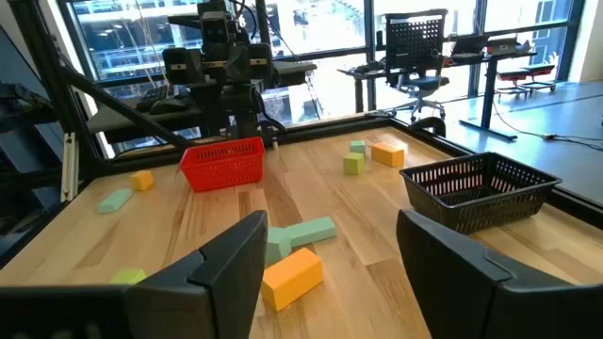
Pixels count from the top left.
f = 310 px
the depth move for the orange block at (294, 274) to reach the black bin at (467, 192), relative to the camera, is farther
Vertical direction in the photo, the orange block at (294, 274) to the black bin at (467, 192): up.
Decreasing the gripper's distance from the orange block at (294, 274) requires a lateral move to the left.
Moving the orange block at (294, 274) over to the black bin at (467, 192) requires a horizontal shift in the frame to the right.
